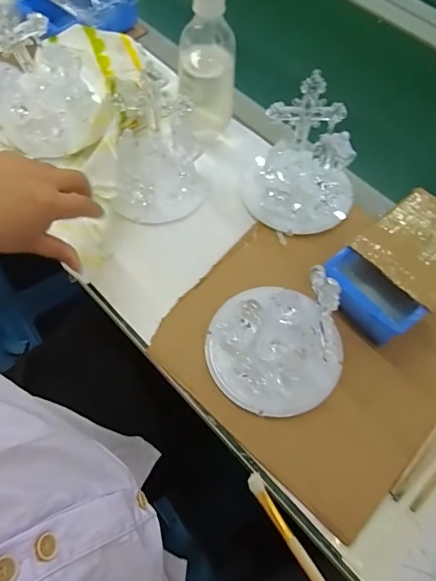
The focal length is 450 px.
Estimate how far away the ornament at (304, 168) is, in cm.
49.2
